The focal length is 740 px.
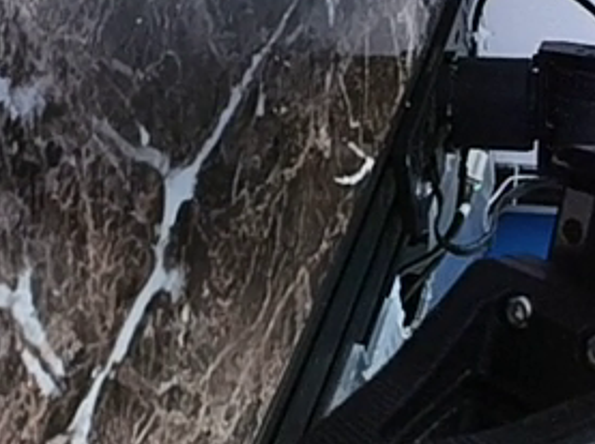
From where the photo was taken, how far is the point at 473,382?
148 millimetres

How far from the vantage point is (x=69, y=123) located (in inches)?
6.39

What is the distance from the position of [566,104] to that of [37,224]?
34.1 centimetres

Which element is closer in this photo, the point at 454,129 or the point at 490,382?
the point at 490,382

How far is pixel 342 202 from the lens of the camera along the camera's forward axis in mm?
341

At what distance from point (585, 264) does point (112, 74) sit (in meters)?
0.120

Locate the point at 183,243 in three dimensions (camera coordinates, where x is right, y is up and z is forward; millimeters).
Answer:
(-33, -6, 214)

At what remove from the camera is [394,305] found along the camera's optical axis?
43.6 cm

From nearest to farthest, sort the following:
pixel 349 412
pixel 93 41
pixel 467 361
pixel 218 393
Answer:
pixel 349 412 → pixel 467 361 → pixel 93 41 → pixel 218 393

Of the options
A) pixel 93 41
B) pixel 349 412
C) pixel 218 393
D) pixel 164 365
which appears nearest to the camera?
pixel 349 412

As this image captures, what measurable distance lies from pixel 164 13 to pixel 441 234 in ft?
1.143

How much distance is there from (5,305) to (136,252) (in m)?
0.049

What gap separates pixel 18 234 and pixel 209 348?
0.318 ft

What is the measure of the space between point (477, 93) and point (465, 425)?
1.115ft

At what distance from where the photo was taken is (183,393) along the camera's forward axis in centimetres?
22.1

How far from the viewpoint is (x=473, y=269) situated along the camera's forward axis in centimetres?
15.9

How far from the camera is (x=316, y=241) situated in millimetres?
315

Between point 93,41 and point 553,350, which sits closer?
point 553,350

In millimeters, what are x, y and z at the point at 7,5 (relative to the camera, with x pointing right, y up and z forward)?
(-60, 43, 138)

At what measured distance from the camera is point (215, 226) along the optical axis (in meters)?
0.231

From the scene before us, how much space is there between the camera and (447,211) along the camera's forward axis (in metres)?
0.515

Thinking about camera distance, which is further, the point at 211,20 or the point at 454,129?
the point at 454,129

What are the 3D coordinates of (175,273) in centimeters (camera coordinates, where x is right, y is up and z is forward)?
(-3.5, -1.5, 21.1)
